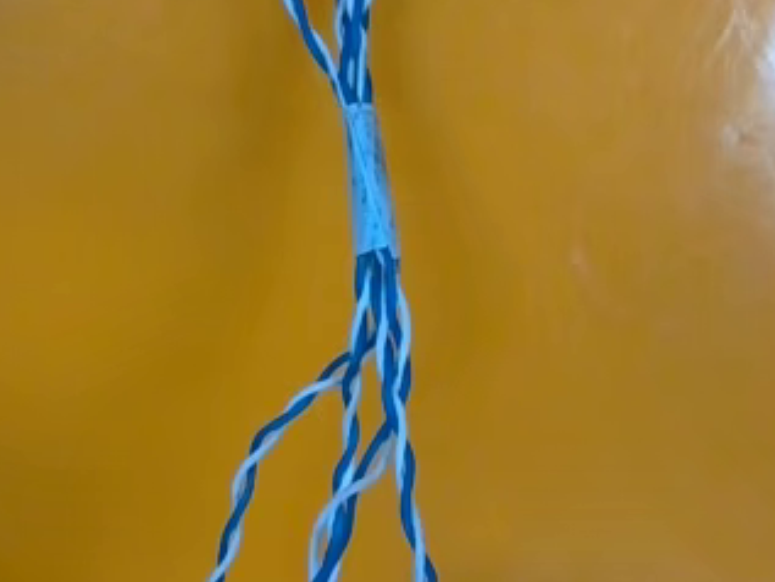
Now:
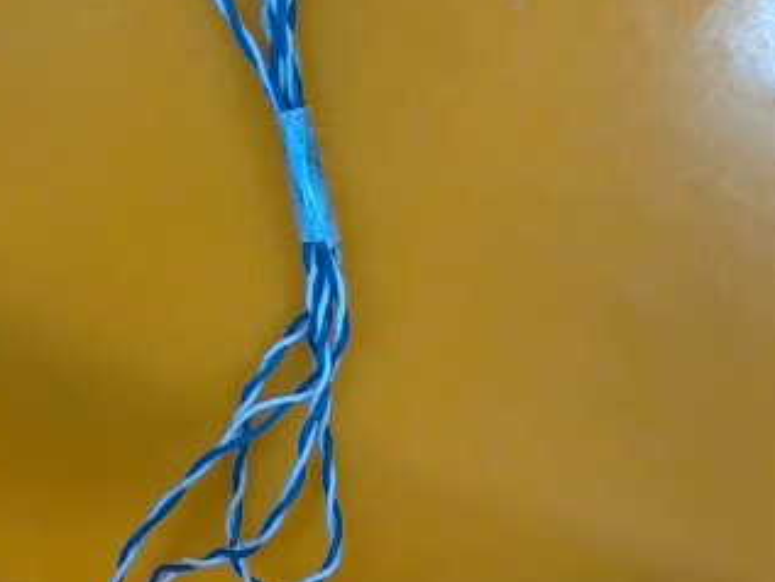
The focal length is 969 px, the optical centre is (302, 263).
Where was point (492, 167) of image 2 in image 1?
[577, 412]
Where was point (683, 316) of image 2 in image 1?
out of view
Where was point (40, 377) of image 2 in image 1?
out of view
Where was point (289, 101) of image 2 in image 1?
moved
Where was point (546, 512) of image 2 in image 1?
out of view
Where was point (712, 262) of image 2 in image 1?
out of view
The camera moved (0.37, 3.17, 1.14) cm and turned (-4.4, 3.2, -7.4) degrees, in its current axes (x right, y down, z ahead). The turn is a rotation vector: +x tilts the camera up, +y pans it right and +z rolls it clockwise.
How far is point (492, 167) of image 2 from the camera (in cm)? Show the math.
In image 1: (577, 412)
Lens distortion: small
Corrected for the turn = (577, 412) rotated by (4.4, -3.2, 7.4) degrees = (501, 365)
Shift in y = 365 - 167 = 198 px
Pixels from centre = 365 - 263 = 102 px
Depth = (focal length * move down - pixels from centre * move ahead) / shift = (969 * 3.17 - 102 * 1.14) / 198 = (3071.73 - 116.28) / 198 = 2955.45 / 198 = 14.9 cm
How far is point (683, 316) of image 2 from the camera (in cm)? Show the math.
In image 1: out of view, so can't triangulate
Depth by eye ≈ 15.6 cm
